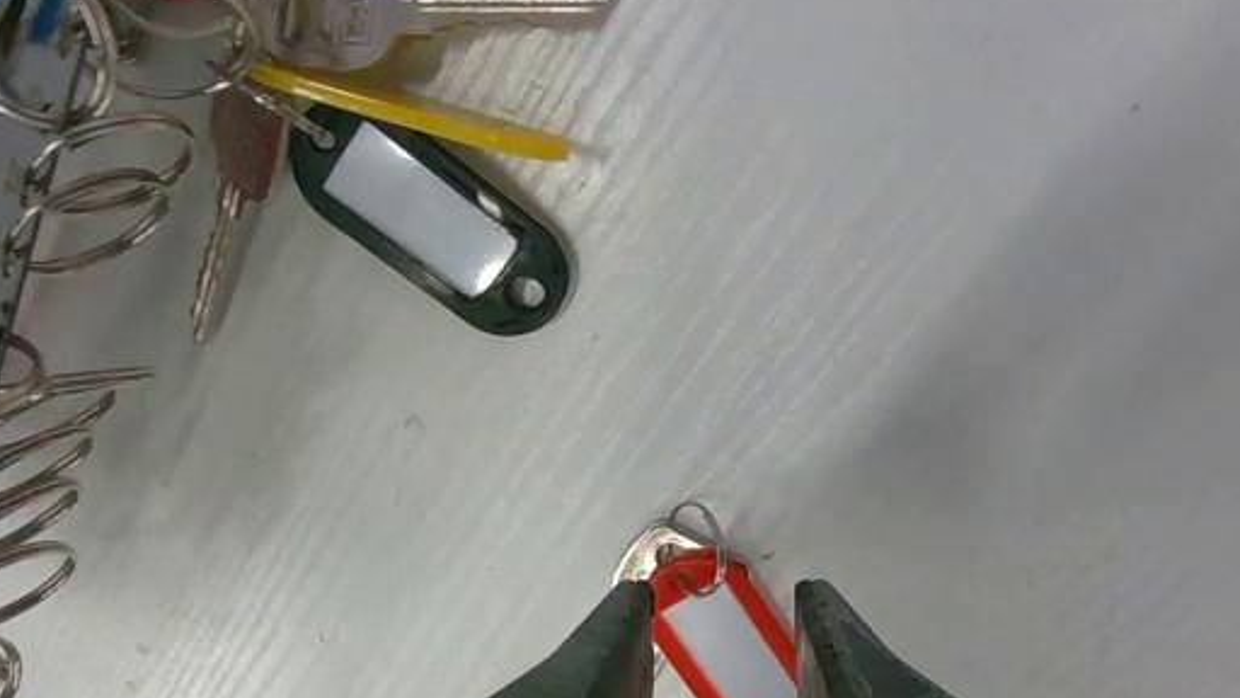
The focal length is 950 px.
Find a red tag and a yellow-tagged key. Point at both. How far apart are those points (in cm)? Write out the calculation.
Red tag: pixel (718, 631), depth ≈ 18.0 cm
Yellow-tagged key: pixel (335, 88), depth ≈ 13.6 cm
Offset in the image plane ≈ 10.1 cm
Depth offset = 18.0 − 13.6 = 4.4 cm
Distance = √(offset in the image plane² + depth offset²) = √(10.1² + 4.4²) = 11.0 cm
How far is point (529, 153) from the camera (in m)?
0.144
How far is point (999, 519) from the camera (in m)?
0.167
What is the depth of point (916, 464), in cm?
16.5
